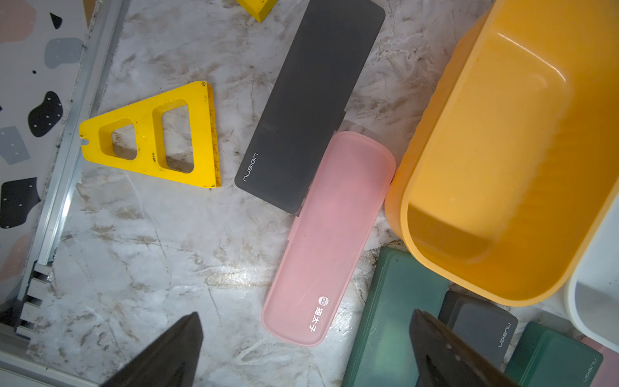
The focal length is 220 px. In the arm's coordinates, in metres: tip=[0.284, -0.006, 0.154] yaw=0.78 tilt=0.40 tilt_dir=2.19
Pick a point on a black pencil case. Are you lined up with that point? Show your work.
Black pencil case: at (308, 100)
Going straight down, the gripper lands at: (298, 242)
Error right in the image ≈ 0.011 m
Error up in the image ≈ 0.130 m
Image right, in the arm's axes = (cos(yaw), sin(yaw)) = (cos(0.78), sin(0.78)) = (0.711, 0.703)
Image up, in the arm's axes = (-sin(yaw), cos(yaw)) = (-0.703, 0.711)
Move = error right × image right + error up × image up = 0.011 × (0.711, 0.703) + 0.130 × (-0.703, 0.711) = (-0.084, 0.100) m
New position = tip + move = (0.284, -0.006) + (-0.084, 0.100) = (0.200, 0.094) m
Distance to move = √((-0.084)² + 0.100²) = 0.131 m
Lined up (within 0.02 m)? 0.131 ≥ 0.02, so no
